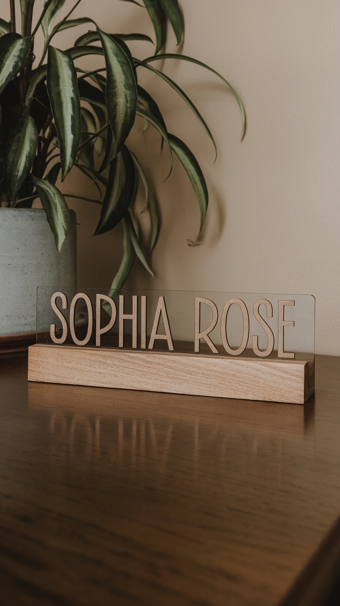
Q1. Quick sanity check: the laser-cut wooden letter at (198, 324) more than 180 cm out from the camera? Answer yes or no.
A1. no

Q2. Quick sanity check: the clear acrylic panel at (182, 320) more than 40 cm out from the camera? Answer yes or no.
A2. yes

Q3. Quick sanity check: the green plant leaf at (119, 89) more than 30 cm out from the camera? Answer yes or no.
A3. yes

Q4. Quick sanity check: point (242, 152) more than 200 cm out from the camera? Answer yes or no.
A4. no

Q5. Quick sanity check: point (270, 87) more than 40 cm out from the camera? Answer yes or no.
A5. yes

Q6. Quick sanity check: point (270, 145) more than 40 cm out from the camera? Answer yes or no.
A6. yes

